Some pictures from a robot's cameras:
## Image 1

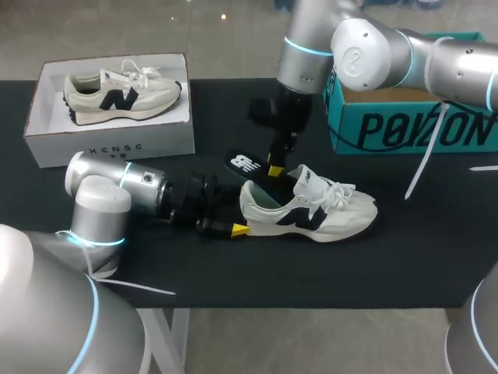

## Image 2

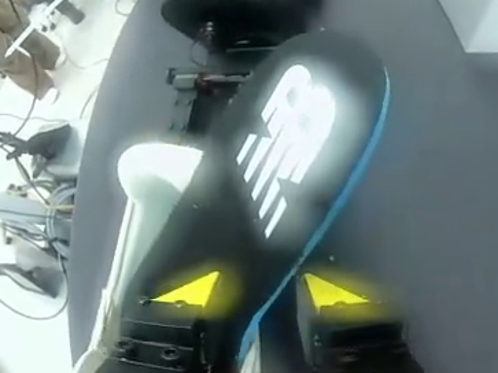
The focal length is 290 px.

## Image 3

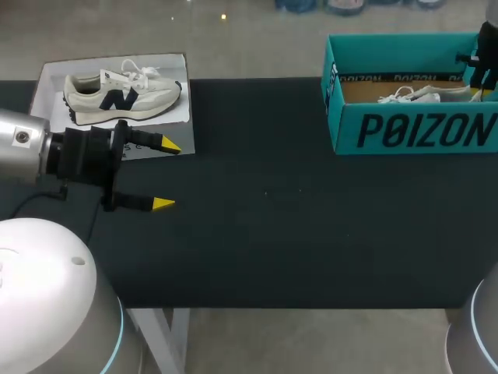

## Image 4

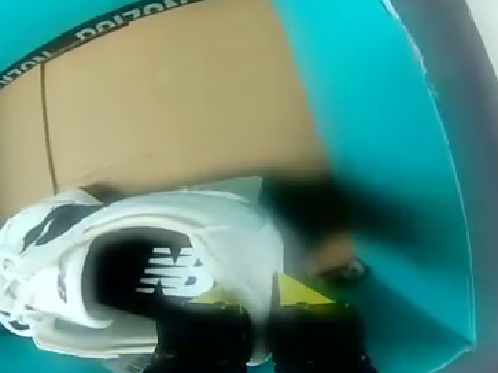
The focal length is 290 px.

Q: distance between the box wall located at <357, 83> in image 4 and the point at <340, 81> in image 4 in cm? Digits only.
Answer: 2.2
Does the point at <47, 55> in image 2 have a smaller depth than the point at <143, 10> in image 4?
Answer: no
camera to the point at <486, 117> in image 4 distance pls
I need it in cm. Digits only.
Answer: 23.2
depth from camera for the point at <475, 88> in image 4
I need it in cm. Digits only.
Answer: 23.2
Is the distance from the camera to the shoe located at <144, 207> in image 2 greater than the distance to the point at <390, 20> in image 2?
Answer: no
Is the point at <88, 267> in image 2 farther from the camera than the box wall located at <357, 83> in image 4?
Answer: yes
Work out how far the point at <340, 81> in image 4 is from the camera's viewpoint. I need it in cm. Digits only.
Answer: 15.5
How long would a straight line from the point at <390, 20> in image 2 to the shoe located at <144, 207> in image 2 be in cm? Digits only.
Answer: 25.7
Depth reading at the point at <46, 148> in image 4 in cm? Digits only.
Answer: 24.1
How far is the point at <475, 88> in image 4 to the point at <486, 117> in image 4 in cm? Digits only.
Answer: 3.4
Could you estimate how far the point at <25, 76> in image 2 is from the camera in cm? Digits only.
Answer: 140.2
